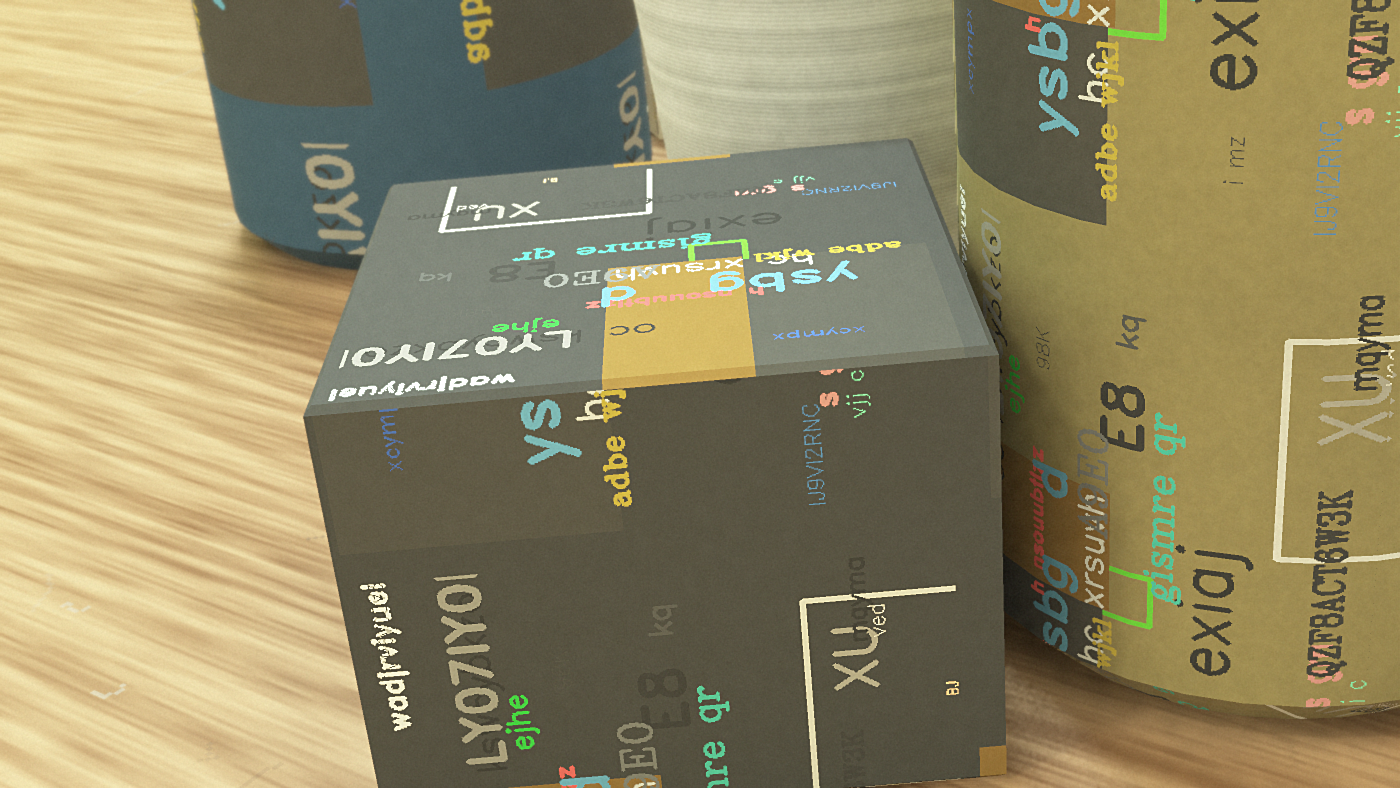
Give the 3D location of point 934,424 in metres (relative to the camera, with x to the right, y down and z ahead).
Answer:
(0.023, 0.003, 0.184)

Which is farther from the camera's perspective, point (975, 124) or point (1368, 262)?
point (975, 124)

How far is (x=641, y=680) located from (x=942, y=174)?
0.335ft

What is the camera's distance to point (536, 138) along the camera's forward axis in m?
0.346

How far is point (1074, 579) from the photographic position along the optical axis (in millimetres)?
207

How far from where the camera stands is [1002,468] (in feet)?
0.700

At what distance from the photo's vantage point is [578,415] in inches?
7.17

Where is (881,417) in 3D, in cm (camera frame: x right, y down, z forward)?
(1.8, 0.2, 18.3)

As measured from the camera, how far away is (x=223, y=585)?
0.838 ft

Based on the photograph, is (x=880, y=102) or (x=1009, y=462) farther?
(x=880, y=102)

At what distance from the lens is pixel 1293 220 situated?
0.177 meters

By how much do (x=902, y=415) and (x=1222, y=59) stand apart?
45 millimetres

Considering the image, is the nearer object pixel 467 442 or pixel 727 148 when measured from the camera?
pixel 467 442

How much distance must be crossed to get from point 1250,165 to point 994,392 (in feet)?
0.106

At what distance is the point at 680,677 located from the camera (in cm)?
19.6

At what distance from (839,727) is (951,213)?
9.7 centimetres

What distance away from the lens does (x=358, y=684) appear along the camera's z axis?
19.5 cm

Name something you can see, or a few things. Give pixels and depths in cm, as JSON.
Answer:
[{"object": "box", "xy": [669, 479], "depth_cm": 18.6}]
